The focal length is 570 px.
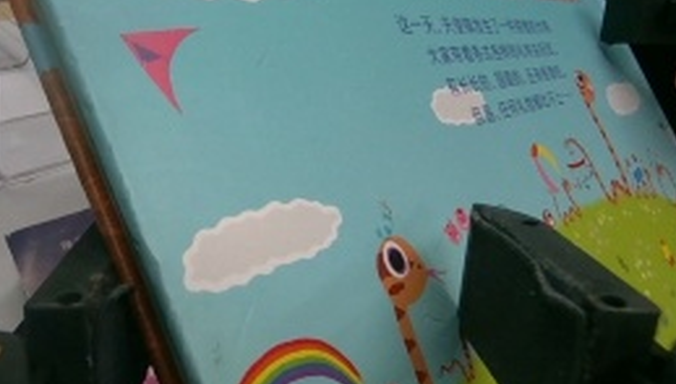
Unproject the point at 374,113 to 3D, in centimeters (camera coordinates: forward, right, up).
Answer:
(10.4, 0.6, 1.4)

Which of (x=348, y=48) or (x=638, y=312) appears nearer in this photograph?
(x=638, y=312)

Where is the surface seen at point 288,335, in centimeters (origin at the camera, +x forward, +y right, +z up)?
(7.5, -0.7, -1.9)

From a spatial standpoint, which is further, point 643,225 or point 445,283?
point 643,225

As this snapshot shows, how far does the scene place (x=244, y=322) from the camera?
0.233ft

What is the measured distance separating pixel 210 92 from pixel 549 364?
0.058 meters

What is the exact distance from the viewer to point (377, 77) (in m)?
0.111

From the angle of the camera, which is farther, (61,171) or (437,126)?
(61,171)

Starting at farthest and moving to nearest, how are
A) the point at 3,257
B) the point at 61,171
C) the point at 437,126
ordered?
the point at 61,171, the point at 3,257, the point at 437,126

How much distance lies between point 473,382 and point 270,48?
65 mm

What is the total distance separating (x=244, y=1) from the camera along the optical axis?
89mm

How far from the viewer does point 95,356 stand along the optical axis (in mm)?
63

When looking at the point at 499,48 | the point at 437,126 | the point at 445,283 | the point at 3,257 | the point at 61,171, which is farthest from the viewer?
the point at 61,171

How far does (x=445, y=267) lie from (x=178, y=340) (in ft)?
0.176

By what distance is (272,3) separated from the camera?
9.4 cm

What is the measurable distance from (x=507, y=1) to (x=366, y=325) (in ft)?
0.476

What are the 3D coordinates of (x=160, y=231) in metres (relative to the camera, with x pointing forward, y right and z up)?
(0.066, -0.021, -0.005)

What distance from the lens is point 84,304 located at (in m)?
0.062

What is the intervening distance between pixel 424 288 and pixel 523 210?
5.7cm

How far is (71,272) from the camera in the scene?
0.228ft

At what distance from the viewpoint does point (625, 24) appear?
24.4cm

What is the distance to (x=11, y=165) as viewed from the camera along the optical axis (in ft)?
0.852
